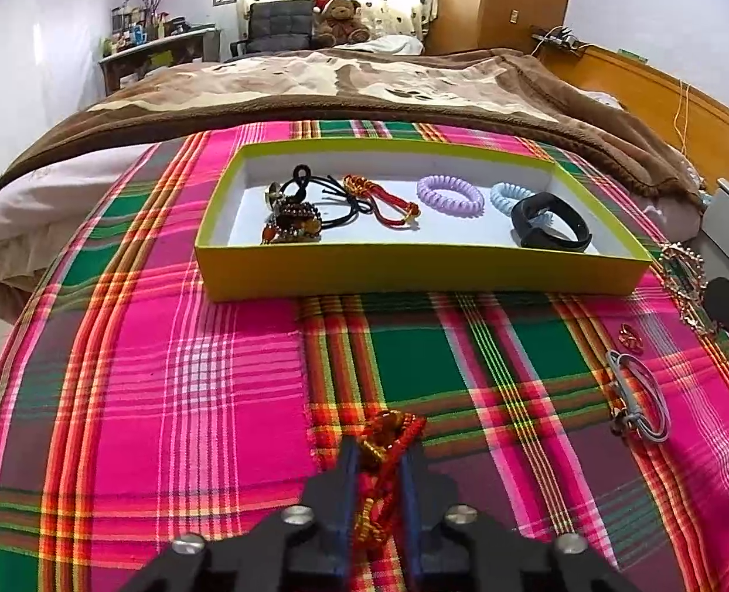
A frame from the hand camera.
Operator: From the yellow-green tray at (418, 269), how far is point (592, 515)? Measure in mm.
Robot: 139
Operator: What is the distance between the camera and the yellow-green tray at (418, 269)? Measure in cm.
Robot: 17.5
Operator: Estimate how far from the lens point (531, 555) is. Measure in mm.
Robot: 55
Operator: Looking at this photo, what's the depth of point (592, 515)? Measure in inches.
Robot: 4.1
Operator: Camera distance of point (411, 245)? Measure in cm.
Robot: 16.3
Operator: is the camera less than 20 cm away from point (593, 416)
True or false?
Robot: true
